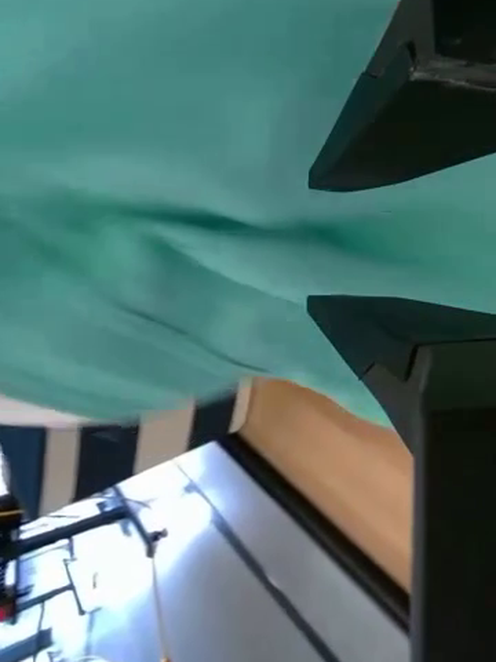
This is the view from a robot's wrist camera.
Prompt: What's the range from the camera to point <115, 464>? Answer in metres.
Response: 0.44 metres

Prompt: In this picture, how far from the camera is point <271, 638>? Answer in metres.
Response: 2.06 metres

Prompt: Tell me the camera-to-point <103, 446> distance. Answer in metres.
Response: 0.43 metres

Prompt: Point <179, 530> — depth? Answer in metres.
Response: 2.63 metres

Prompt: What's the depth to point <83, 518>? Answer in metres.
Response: 2.88 metres

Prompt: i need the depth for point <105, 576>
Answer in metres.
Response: 3.39 metres

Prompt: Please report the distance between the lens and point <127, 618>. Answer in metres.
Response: 3.15 metres

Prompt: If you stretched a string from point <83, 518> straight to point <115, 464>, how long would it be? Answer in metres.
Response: 2.80 metres

